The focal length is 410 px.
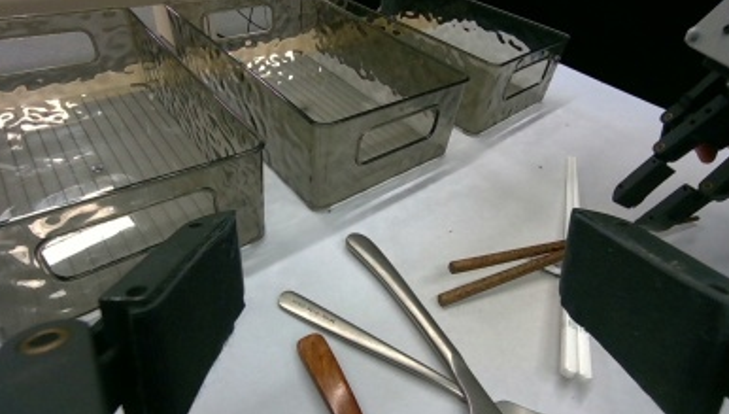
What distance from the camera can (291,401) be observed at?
0.21 m

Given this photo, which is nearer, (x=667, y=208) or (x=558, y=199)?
(x=667, y=208)

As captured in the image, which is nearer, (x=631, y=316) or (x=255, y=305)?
(x=631, y=316)

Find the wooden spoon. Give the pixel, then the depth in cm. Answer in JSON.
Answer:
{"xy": [335, 380], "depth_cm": 20.8}

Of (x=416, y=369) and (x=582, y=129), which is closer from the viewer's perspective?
(x=416, y=369)

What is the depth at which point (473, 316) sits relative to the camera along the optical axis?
25.5cm

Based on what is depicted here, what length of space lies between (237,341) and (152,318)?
179 millimetres

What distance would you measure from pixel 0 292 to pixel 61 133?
0.20 metres

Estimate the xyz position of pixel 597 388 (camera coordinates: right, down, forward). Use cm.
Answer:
(13.2, 10.2, 22.9)

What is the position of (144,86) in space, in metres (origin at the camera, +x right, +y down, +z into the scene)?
(-0.219, -0.120, 0.407)

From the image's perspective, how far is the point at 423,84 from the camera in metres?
0.37

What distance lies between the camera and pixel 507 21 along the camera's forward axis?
48.6 centimetres

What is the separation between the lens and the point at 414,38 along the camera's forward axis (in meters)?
0.41

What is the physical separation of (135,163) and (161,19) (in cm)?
16.8

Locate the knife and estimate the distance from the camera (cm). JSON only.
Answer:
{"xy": [418, 316], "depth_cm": 24.4}

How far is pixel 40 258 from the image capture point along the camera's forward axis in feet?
0.62

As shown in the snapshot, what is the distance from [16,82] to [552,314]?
0.47 m

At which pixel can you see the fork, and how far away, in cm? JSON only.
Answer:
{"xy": [376, 345], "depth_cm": 23.1}

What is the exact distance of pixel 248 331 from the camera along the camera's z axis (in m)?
0.23

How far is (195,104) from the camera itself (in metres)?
0.31
